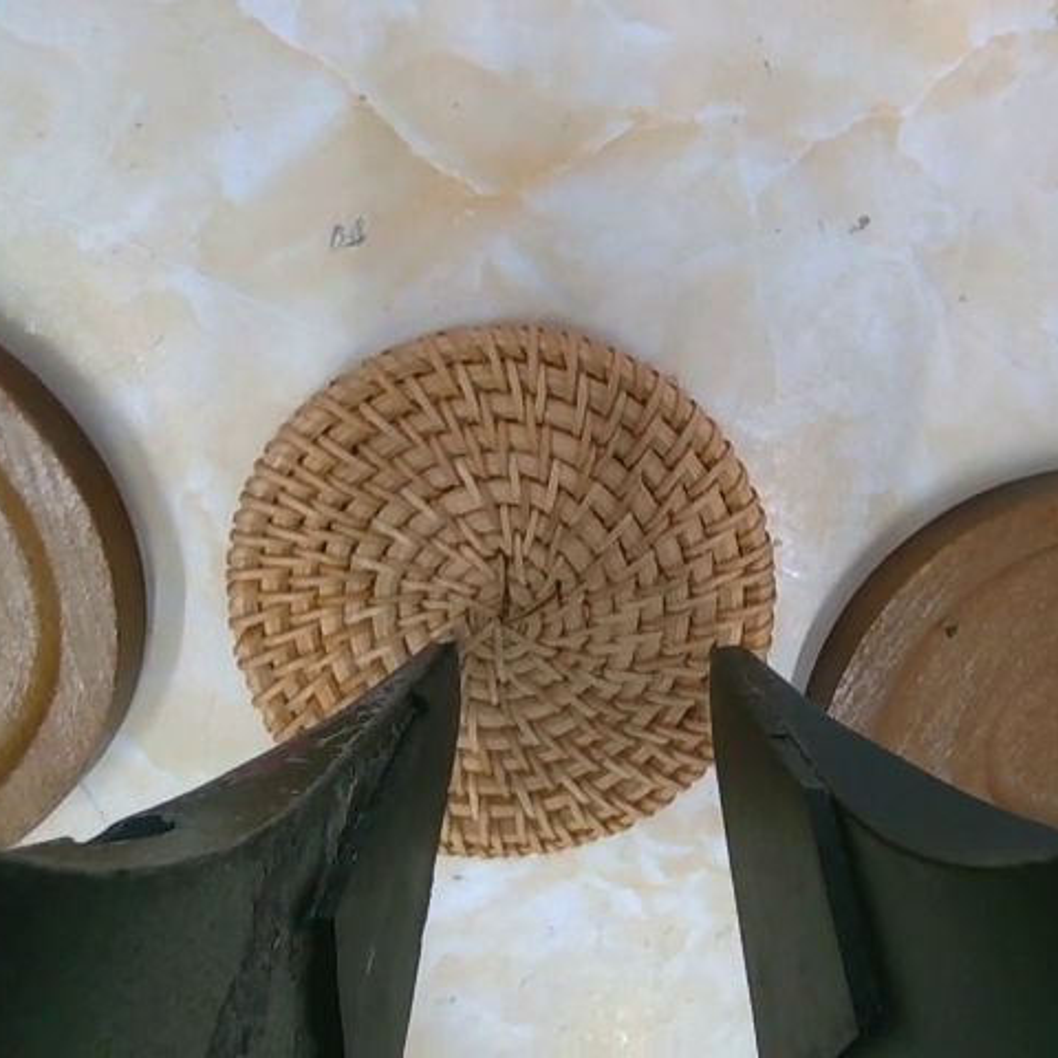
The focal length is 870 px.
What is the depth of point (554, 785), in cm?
16.3
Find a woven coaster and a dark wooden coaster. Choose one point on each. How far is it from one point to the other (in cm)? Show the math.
Woven coaster: at (510, 490), depth ~ 14.9 cm
Dark wooden coaster: at (20, 560), depth ~ 13.9 cm
Difference across the image ~ 8.0 cm
Depth difference = 14.9 - 13.9 = 1.0 cm
Distance = sqrt(difference across the image**2 + depth difference**2) = sqrt(8.0**2 + 1.0**2) = 8.1 cm
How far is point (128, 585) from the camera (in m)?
0.14
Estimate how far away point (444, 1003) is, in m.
0.18
